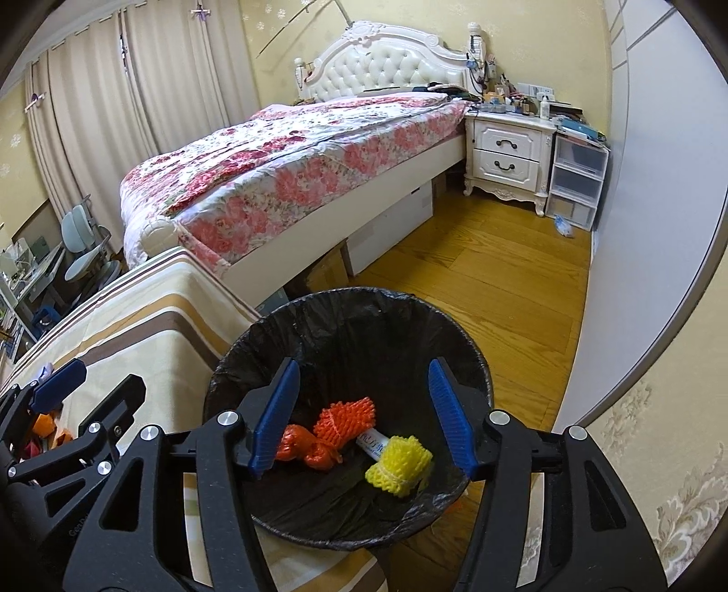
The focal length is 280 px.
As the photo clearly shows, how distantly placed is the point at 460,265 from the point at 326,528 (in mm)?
1144

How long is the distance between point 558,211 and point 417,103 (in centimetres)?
99.5

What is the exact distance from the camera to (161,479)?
1.86 inches

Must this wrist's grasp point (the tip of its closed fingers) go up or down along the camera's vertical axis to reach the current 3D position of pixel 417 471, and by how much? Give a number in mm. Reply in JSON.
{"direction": "down", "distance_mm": 141}

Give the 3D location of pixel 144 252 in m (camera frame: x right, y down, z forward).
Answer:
(-0.526, -0.097, 0.510)

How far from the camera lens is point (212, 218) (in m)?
0.586

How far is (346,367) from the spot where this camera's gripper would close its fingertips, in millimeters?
205

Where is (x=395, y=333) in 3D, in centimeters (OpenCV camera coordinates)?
(3.3, 4.4, 30.7)

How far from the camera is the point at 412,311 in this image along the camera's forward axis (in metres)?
0.295

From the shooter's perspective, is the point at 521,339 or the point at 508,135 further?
the point at 508,135

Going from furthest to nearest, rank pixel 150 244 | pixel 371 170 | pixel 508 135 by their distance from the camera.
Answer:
pixel 508 135, pixel 371 170, pixel 150 244

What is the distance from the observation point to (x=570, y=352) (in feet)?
2.500

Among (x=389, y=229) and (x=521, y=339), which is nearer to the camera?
(x=521, y=339)

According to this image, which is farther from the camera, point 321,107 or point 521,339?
point 321,107

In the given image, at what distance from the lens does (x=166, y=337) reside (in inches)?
8.38

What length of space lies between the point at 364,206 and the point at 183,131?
2.423 m

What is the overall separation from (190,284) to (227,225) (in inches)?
15.39

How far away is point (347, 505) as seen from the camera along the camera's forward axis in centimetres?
21.6

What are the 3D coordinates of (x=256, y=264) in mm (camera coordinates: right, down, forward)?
(-306, -81, 749)

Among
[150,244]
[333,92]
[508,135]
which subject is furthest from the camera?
[333,92]

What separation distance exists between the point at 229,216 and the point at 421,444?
642 millimetres

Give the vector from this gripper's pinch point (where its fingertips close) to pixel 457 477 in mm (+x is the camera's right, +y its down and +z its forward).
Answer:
(67, 100, 39)

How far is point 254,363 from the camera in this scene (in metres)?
0.291

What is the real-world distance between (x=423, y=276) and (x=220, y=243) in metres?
0.803

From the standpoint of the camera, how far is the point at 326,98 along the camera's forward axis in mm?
2165

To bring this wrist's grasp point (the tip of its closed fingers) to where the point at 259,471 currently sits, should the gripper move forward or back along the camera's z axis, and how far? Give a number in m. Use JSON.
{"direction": "back", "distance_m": 0.067}

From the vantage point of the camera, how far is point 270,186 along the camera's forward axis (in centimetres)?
68.0
